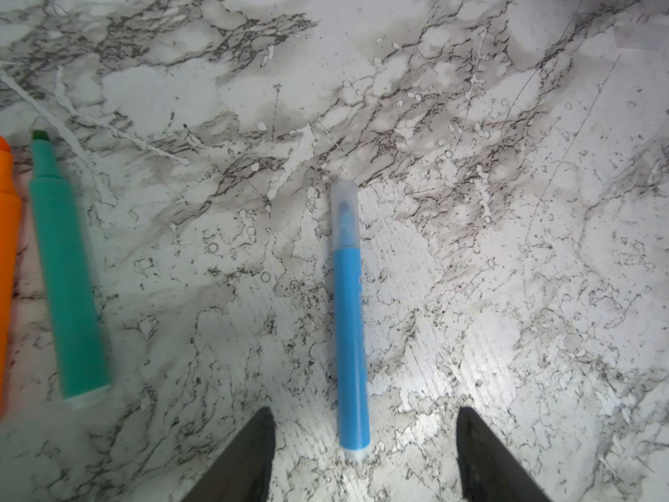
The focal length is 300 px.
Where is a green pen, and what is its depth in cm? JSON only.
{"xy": [82, 364], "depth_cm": 12.9}
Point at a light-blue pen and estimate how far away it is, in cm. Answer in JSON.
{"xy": [354, 425], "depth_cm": 14.5}
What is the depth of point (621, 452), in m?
0.185
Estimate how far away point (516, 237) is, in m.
0.193
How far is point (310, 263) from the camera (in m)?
0.165
